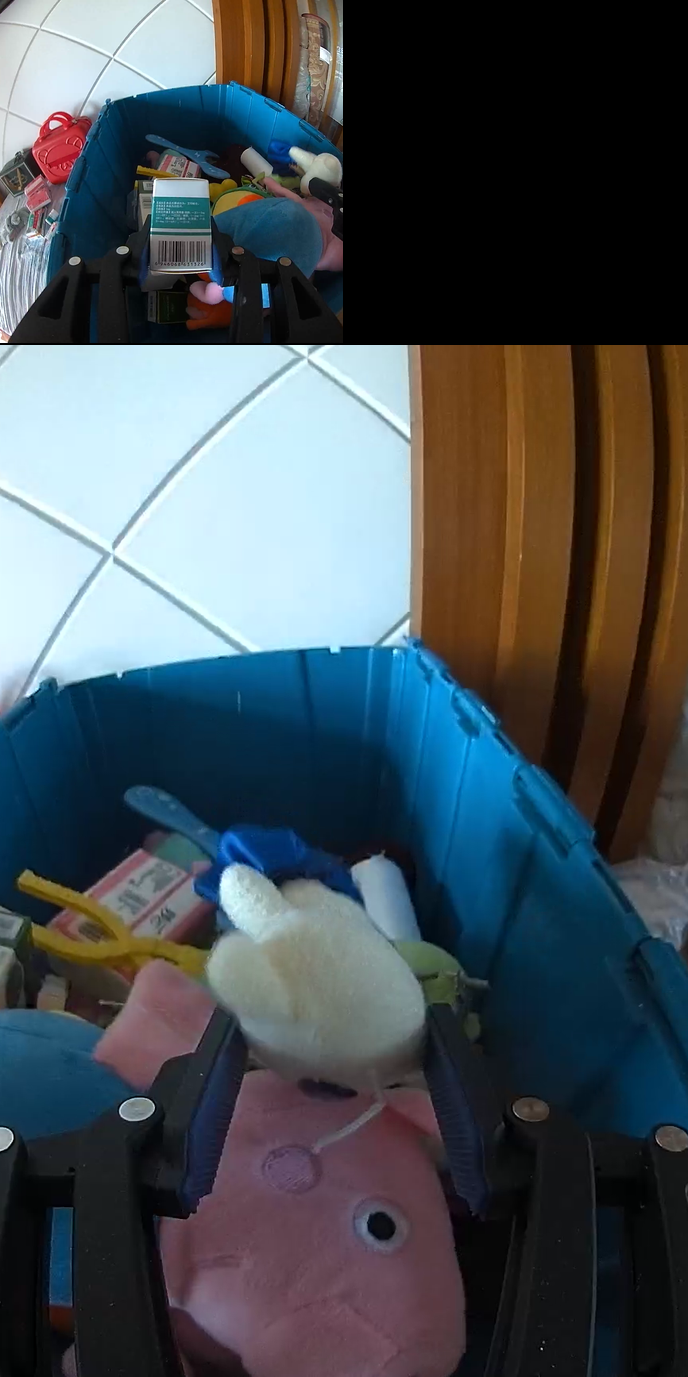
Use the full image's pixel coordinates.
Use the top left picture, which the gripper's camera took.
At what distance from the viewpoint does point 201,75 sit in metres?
0.638

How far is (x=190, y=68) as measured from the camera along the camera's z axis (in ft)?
2.014

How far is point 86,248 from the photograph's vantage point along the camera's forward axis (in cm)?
14.5

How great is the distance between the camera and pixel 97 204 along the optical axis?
0.205 meters

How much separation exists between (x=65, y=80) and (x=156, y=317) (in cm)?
82.4

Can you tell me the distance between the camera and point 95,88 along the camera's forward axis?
0.586m

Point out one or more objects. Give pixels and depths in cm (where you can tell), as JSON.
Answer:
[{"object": "blue toy wrench", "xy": [188, 153]}, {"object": "blue crate", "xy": [115, 158], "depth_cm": 33.4}, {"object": "blue plush", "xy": [271, 224]}, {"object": "red case", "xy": [57, 150], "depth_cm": 53.0}, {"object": "white roll", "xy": [255, 159]}, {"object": "grey plush", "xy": [14, 221]}]

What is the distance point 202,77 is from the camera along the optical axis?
641 millimetres

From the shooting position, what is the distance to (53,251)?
9.8cm

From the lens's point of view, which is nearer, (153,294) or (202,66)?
(153,294)

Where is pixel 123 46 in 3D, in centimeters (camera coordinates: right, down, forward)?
(-20.3, -51.7, 50.2)

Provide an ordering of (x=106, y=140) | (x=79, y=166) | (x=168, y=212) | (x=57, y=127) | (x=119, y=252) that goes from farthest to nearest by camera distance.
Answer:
(x=57, y=127), (x=106, y=140), (x=79, y=166), (x=168, y=212), (x=119, y=252)

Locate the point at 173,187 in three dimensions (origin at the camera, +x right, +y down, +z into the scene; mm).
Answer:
(2, 11, 108)

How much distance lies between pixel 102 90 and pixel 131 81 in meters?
0.135

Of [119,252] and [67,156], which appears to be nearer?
[119,252]

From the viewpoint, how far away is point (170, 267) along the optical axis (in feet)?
0.272

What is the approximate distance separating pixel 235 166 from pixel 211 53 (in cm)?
54.8

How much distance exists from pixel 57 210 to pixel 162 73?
72.8cm
